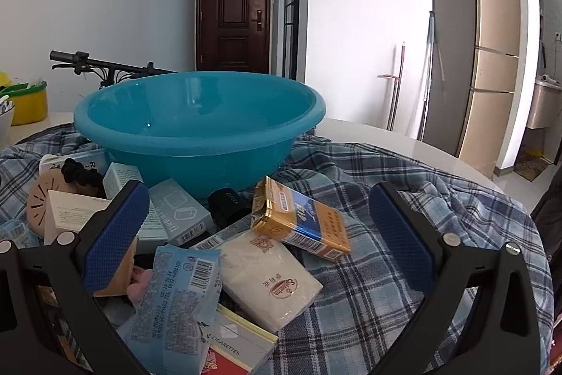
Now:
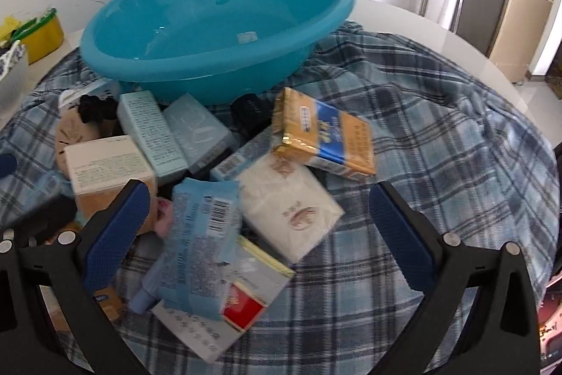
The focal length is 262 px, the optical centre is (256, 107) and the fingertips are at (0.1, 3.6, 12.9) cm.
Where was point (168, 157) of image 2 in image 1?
[149, 225]
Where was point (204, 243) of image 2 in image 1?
[185, 297]
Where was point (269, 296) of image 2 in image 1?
[252, 360]
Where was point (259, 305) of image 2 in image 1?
[241, 369]
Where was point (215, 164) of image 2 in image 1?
[194, 243]
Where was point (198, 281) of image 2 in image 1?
[176, 336]
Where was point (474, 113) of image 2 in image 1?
[440, 193]
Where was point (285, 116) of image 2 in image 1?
[266, 196]
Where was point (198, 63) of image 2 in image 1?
[184, 144]
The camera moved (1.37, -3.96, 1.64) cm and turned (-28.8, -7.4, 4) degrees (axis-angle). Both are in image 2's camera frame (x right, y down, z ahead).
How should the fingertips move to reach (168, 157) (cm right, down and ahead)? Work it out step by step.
In image 1: (149, 225)
Lens distortion: too large to triangulate
Depth ≈ 18.7 cm
Right of the camera ≈ -6.7 cm
Down from the camera ≈ 3.8 cm
From the fingertips = (right, down, depth) − fingertips = (-6.7, 3.8, 18.7) − (0.1, 3.6, 12.9) = (-6.8, 0.2, 5.8) cm
Between the fingers? no
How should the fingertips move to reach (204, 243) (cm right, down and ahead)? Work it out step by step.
In image 1: (185, 297)
Lens distortion: too large to triangulate
Depth ≈ 13.3 cm
Right of the camera ≈ -3.0 cm
Down from the camera ≈ 7.8 cm
From the fingertips = (right, down, depth) − fingertips = (-3.0, 7.8, 13.3) − (0.1, 3.6, 12.9) = (-3.1, 4.2, 0.4) cm
Between the fingers? no
